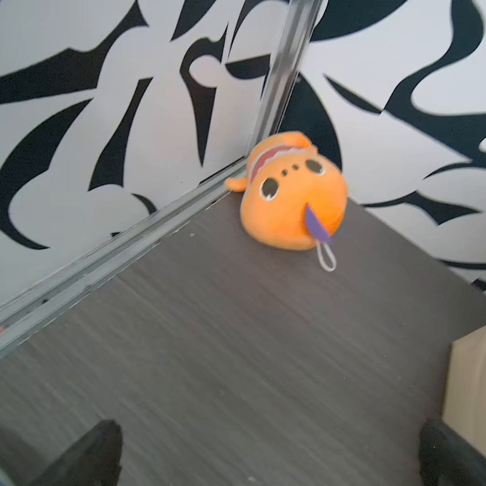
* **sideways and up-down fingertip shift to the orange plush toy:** right 3.1 centimetres, then up 1.4 centimetres
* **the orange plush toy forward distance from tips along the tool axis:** 24.9 centimetres
